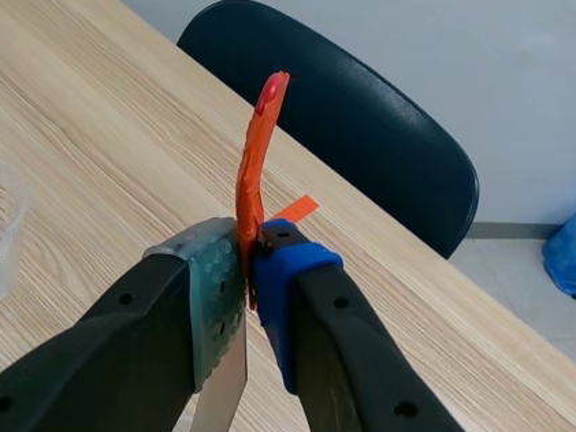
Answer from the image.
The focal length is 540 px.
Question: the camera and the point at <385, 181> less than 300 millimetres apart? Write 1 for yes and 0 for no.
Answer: 0

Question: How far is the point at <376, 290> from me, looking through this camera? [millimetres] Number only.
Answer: 515

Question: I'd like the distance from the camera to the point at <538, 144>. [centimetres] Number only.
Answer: 148.2

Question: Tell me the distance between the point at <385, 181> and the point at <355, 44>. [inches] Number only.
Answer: 22.1

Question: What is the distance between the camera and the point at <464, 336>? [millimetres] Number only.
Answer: 510

